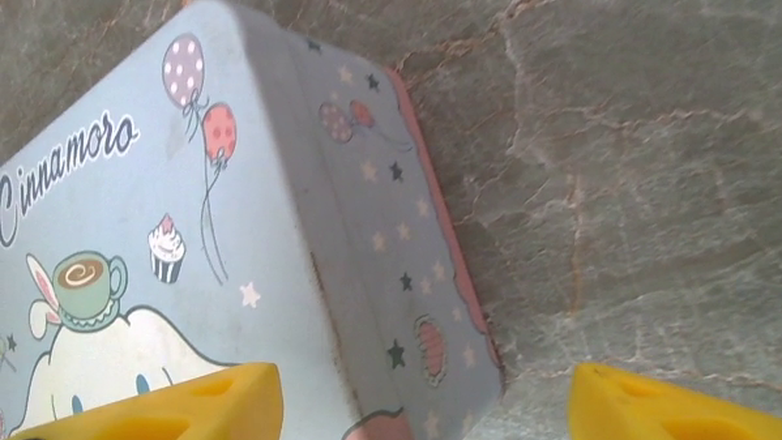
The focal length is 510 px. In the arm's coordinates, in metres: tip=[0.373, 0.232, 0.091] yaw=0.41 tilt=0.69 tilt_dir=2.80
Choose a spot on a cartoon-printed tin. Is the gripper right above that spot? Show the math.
Cartoon-printed tin: pixel (233, 205)
Spot straight below the gripper: (547, 308)
Offset right in the image ≈ -0.047 m
Offset up in the image ≈ 0.032 m
Image right, in the arm's axes = (cos(yaw), sin(yaw)) = (cos(0.41), sin(0.41)) = (0.917, 0.399)
Image up, in the arm's axes = (-sin(yaw), cos(yaw)) = (-0.399, 0.917)
Move = offset right * image right + offset up * image up = -0.047 * (0.917, 0.399) + 0.032 * (-0.399, 0.917) = (-0.056, 0.011) m
Goal = tip + move = (0.373, 0.232) + (-0.056, 0.011) = (0.317, 0.243) m
Length of the move = sqrt((-0.056)^2 + 0.011^2) = 0.057 m
Lined up (within 0.02 m)? 0.057 >= 0.02, so no
